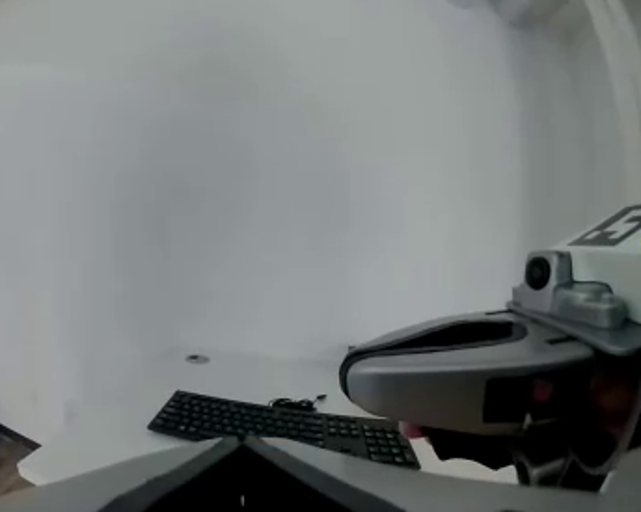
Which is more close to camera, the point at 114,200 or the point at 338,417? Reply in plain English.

the point at 338,417

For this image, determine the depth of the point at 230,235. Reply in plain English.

Somewhere near 768 mm.

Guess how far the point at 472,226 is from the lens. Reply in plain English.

Roughly 805 mm from the viewpoint.

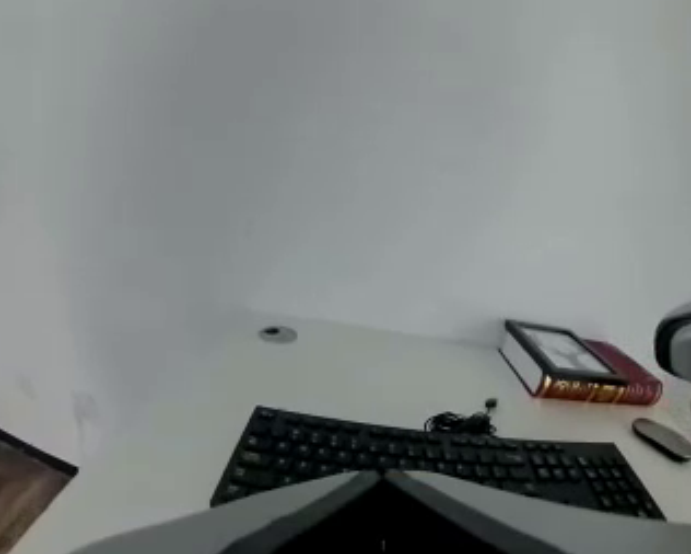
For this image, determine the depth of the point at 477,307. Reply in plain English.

Somewhere near 604 mm.

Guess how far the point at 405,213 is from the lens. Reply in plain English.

Roughly 578 mm from the viewpoint.

